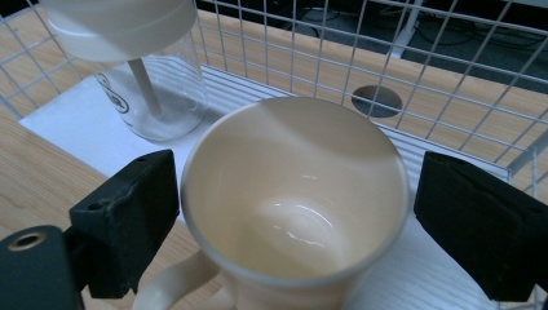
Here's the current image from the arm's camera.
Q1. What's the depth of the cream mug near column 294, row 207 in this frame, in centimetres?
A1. 15.4 cm

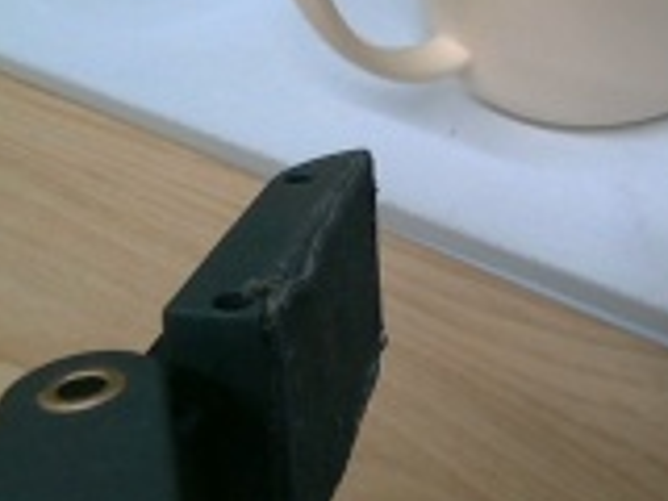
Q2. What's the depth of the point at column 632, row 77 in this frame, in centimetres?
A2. 18.1 cm

